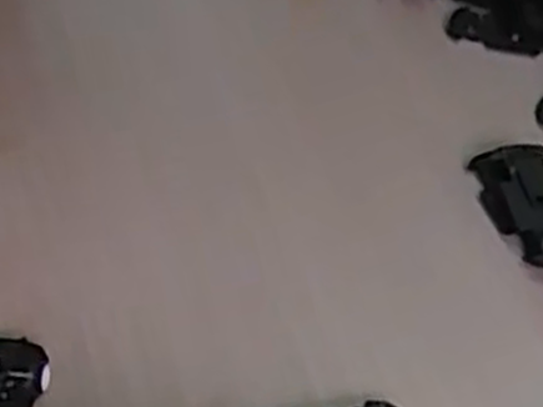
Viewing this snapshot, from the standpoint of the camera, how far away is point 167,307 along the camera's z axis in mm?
361

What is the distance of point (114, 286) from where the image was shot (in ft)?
1.219

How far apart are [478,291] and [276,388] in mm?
89

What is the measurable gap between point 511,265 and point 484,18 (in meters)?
0.166

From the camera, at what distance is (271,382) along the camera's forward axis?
336mm

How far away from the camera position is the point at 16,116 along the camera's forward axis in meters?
0.458

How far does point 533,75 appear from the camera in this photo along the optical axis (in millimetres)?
463

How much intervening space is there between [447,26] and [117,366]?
25.3 centimetres

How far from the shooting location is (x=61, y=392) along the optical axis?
0.335 meters

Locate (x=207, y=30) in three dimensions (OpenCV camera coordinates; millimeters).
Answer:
(-40, -109, 616)

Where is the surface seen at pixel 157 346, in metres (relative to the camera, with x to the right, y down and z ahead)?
(-0.040, 0.050, 0.349)

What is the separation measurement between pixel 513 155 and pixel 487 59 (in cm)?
8.4

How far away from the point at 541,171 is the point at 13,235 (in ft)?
0.703

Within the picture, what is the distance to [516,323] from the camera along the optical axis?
35.9cm

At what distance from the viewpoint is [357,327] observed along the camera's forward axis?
0.354m

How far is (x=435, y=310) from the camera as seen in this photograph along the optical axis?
14.32 inches

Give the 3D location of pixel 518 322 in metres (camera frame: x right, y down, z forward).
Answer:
(0.089, 0.043, 0.360)

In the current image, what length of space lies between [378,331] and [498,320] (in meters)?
0.045
